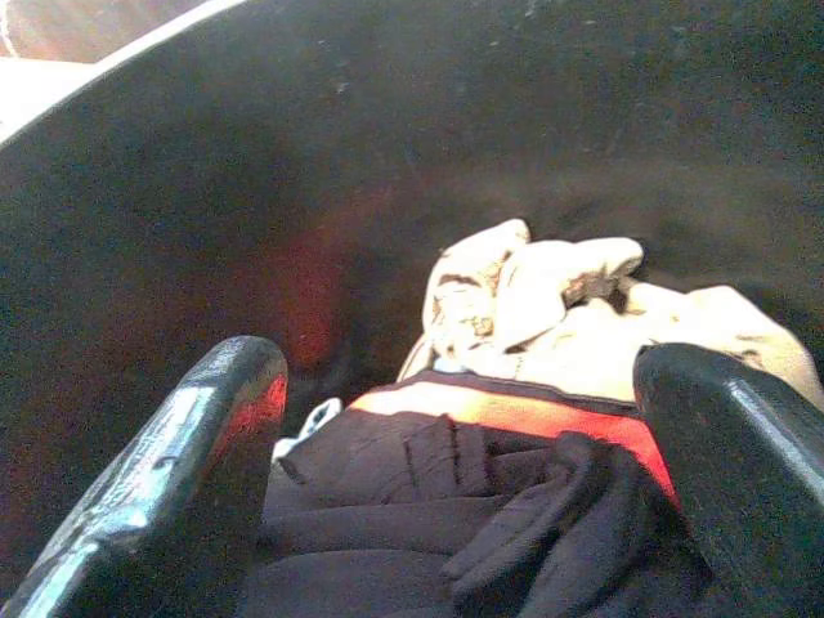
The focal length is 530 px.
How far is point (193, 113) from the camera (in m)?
0.207
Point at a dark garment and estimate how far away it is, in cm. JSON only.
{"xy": [404, 514], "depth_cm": 17.0}
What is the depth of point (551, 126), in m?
0.223
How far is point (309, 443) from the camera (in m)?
0.274
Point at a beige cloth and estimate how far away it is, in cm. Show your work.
Location: (516, 309)
Endpoints: (426, 295), (791, 333)
Apparent span = √((791 - 426)² + (333 - 295)²) = 367 px
True span ≈ 15.7 cm
Depth = focal length × true span / apparent span = 530 × 15.7 / 367 = 22.7 cm
